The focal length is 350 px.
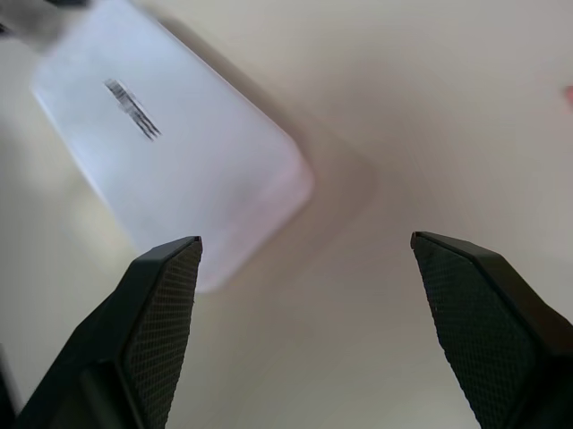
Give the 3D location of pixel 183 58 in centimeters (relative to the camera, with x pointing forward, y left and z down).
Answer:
(18.7, 5.2, -8.3)

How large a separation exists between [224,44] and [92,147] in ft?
0.318

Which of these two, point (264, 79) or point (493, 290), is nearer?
point (493, 290)

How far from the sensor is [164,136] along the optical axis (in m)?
0.174

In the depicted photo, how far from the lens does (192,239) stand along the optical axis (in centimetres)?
9.6

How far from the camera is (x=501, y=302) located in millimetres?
62

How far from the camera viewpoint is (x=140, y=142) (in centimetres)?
17.8

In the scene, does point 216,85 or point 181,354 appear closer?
point 181,354

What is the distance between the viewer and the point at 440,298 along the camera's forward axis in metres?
0.085

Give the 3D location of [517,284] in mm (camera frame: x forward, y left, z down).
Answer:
(65, -44, 13)

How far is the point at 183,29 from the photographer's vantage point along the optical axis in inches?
8.86

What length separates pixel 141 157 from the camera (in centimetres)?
17.5

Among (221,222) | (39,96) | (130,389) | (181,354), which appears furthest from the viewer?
(39,96)

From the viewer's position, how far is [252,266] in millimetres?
162

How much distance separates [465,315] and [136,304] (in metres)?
0.065

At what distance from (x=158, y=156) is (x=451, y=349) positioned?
14.7cm

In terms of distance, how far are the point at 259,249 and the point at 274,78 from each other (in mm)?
94

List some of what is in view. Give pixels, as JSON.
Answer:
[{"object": "box", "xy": [170, 170]}]
